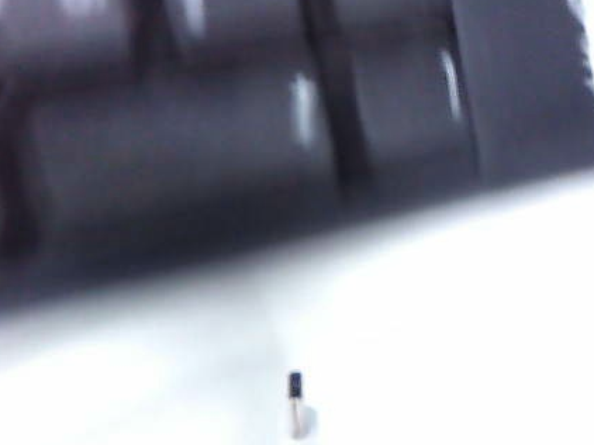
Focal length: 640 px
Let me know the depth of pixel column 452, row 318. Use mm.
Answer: around 120 mm
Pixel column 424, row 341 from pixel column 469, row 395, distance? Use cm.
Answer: around 1.6 cm
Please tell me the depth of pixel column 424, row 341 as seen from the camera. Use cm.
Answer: around 11.8 cm
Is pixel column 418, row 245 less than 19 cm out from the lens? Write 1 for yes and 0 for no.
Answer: 1
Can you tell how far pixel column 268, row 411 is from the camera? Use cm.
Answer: around 11.2 cm
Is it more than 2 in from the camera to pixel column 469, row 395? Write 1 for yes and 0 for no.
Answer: 1
